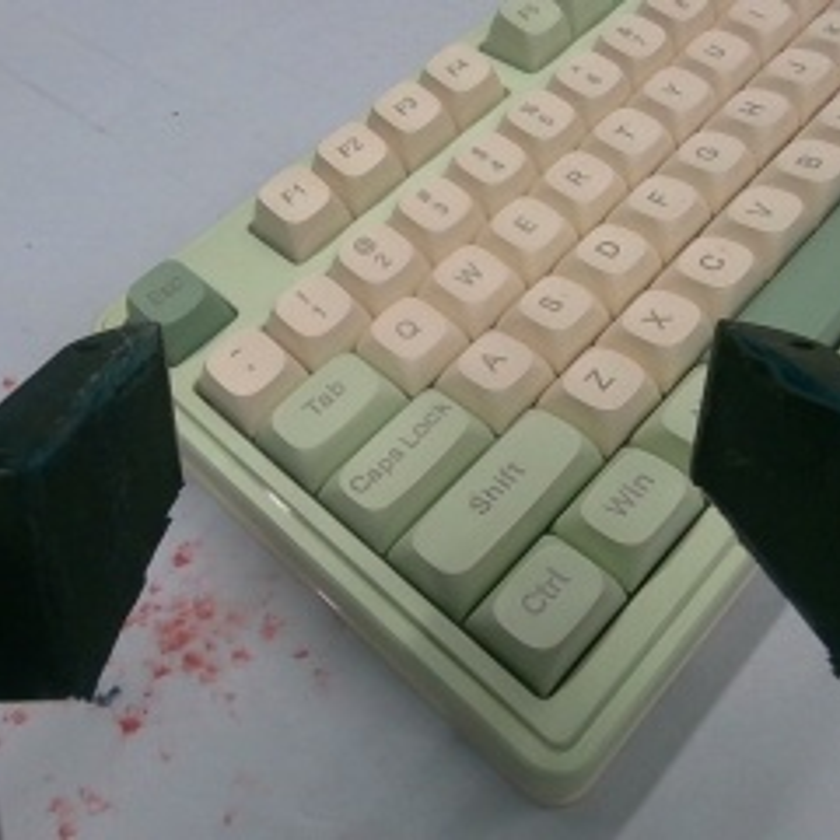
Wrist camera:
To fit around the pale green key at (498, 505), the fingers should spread 0.7 in.
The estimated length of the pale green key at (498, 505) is 1.6 in.
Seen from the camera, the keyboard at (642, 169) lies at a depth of 7.0 in.
